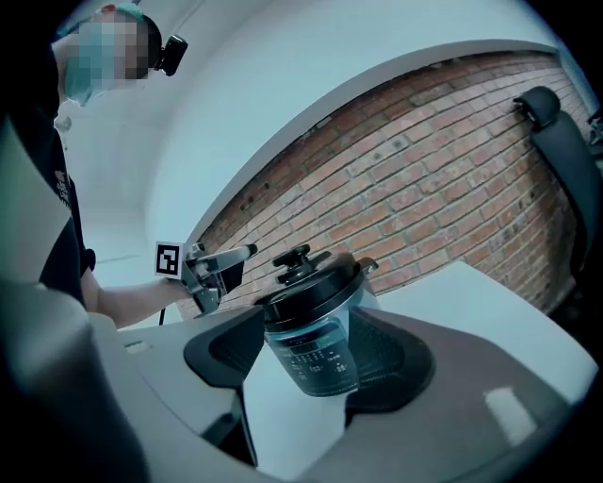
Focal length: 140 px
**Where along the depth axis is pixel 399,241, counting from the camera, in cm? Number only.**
42.9

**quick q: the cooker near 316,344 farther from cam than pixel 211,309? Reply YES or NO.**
NO.

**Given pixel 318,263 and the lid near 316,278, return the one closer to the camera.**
lid near 316,278

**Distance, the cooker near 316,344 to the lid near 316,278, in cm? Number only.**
9.4

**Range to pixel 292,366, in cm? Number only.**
17.4

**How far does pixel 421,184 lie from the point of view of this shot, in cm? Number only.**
37.2

